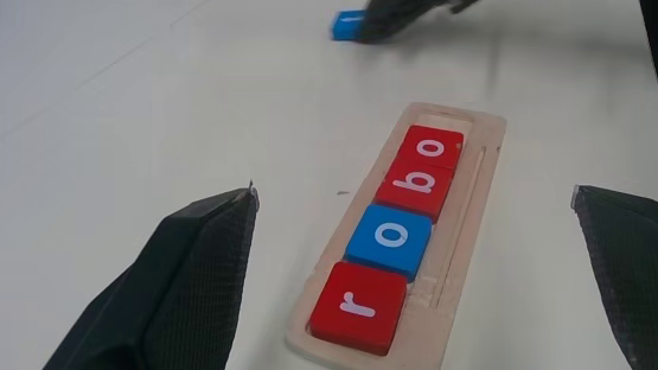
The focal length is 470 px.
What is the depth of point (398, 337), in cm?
16.7
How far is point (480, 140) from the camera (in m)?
0.256
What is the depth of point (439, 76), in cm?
31.8
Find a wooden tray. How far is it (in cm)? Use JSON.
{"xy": [409, 369], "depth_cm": 15.8}
